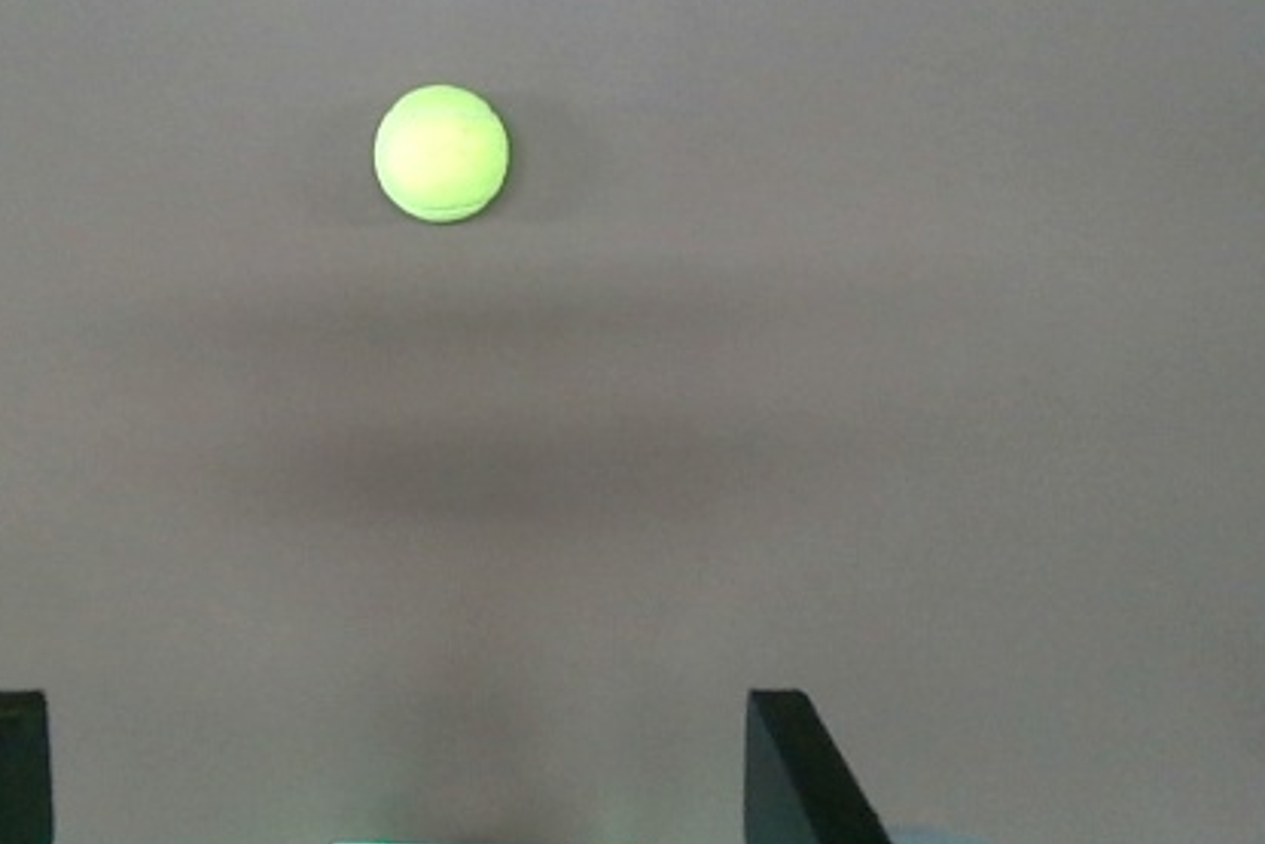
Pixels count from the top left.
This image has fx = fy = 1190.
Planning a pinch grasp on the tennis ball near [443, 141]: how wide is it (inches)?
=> 2.5 in
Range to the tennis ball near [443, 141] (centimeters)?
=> 55.2 cm
